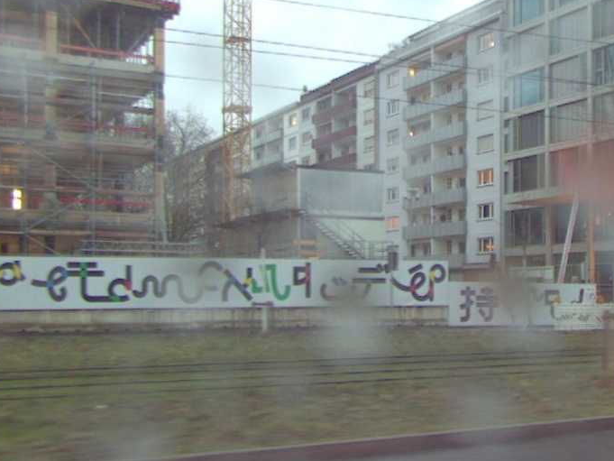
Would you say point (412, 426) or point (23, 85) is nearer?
point (412, 426)

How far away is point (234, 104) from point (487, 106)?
2311 cm

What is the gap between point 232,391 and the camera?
12.7 metres

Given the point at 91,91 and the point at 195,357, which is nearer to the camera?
the point at 195,357

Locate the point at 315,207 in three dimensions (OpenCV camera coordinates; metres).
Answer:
(0.57, -1.31, 54.01)

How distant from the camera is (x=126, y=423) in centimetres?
869

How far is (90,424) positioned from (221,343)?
1299cm

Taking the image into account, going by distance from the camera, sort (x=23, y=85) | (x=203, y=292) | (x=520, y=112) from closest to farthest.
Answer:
(x=203, y=292) → (x=23, y=85) → (x=520, y=112)

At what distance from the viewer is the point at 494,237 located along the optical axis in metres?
76.6

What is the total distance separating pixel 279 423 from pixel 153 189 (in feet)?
130

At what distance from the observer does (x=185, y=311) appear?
37575 mm

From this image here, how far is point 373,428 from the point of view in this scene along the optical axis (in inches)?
309

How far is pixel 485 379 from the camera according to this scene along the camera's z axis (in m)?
13.3

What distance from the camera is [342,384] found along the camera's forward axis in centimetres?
1319

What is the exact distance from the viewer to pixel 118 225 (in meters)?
44.1

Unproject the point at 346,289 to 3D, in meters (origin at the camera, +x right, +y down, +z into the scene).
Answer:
(1.84, 2.55, 39.78)

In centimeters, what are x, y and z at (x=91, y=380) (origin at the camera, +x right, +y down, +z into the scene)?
(-331, 224, 1392)

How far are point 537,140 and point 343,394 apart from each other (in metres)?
56.3

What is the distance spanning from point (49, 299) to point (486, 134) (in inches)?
2001

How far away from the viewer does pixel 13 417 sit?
9593mm

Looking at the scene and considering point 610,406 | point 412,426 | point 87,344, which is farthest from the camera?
point 87,344

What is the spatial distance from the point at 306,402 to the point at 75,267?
27177 millimetres

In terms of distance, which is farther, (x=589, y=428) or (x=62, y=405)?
(x=62, y=405)
